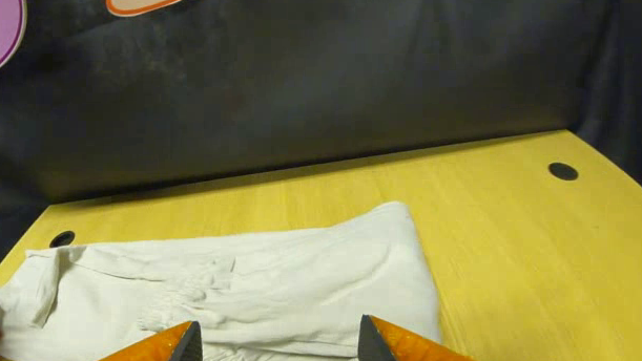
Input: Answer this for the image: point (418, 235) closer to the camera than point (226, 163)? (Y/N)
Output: Y.
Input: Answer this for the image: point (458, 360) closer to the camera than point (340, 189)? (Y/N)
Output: Y.
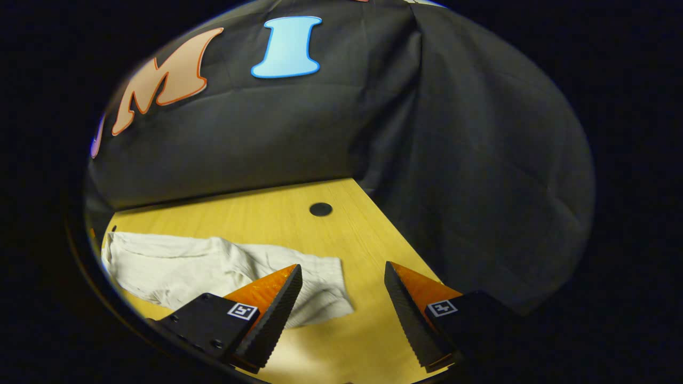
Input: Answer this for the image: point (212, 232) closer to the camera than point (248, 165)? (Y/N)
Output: Y.
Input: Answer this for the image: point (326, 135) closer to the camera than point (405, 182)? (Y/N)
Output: Y.
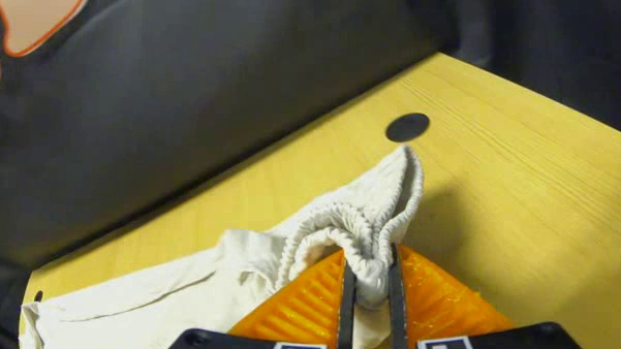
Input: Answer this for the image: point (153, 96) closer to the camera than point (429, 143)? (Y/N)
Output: N.
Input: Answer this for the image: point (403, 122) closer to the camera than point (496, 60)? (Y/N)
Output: Y.
